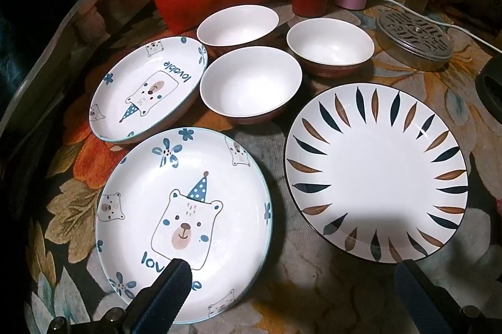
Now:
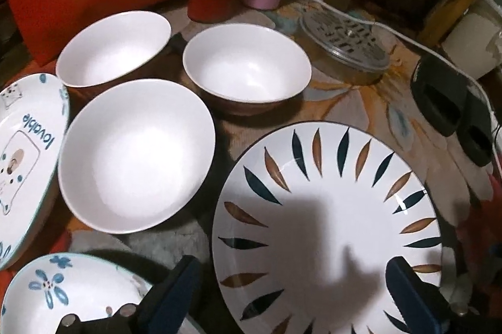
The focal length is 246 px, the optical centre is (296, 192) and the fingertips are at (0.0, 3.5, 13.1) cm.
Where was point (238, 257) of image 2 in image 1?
[303, 154]
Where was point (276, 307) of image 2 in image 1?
[321, 194]
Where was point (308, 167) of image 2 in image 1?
[366, 113]
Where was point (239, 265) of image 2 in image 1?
[302, 159]
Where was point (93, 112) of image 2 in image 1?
[226, 60]
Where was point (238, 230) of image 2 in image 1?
[308, 139]
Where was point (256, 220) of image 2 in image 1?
[321, 137]
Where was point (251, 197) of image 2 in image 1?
[321, 122]
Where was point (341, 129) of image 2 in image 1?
[394, 91]
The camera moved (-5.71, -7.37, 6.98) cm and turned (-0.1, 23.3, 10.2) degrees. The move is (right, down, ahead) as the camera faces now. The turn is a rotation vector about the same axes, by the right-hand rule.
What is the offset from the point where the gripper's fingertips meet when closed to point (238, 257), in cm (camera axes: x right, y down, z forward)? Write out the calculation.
In image 1: (303, 154)
Lens distortion: small
With the camera's turn undone = (303, 154) rotated by (0.1, -23.3, -10.2) degrees = (191, 159)
Disparity in y = 159 − 257 = -98 px
Pixels from centre = 159 − 192 = -33 px
Depth = (focal length × move down − pixels from centre × move ahead) / disparity = (246 × (-7.37) − (-33) × 6.98) / (-98) = (-1813.02 − (-230.34)) / (-98) = -1582.68 / (-98) = 16.1 cm
Right of the camera ≈ -4.0 cm
Down from the camera ≈ 4.5 cm
Offset = (right, down, depth) − fingertips = (-4.0, 4.5, 16.1) − (0.0, 3.5, 13.1) = (-4.0, 1.0, 3.0) cm
Would the fingertips close on that exact spot? no
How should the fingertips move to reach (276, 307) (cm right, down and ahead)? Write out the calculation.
In image 1: (321, 194)
Lens distortion: too large to triangulate
Depth by eye ≈ 15.6 cm
Right of the camera ≈ -1.4 cm
Down from the camera ≈ 8.0 cm
Offset = (right, down, depth) − fingertips = (-1.4, 8.0, 15.6) − (0.0, 3.5, 13.1) = (-1.4, 4.5, 2.5) cm
Would the fingertips close on that exact spot? no
